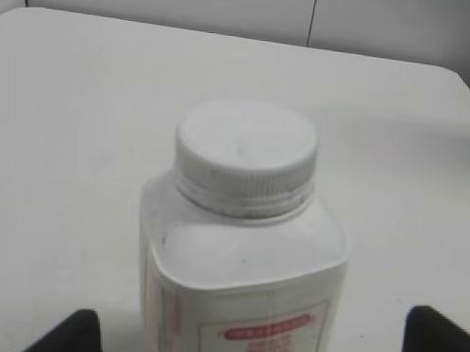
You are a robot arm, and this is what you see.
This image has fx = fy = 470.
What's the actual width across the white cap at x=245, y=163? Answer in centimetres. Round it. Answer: I'd estimate 4 cm.
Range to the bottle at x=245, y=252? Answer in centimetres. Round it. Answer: Its depth is about 13 cm.
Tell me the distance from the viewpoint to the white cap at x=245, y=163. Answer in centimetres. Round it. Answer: Its depth is about 12 cm.
